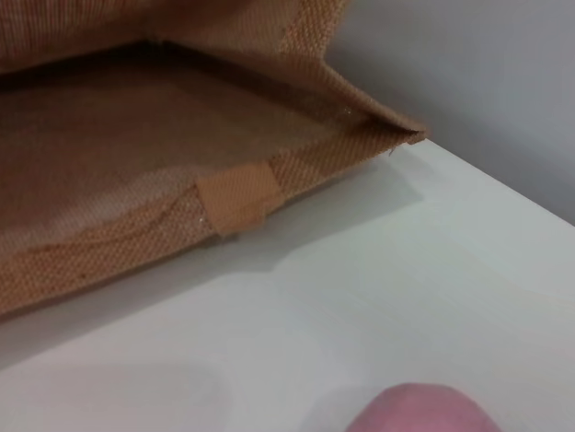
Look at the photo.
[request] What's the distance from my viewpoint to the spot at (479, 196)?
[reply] 32.6 cm
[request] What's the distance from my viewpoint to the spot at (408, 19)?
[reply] 37.9 cm
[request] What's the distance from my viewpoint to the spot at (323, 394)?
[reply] 22.8 cm
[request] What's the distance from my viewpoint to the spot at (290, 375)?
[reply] 23.4 cm
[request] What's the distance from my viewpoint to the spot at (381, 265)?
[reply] 28.0 cm
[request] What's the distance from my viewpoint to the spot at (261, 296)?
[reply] 26.2 cm
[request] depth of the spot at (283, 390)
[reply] 22.8 cm
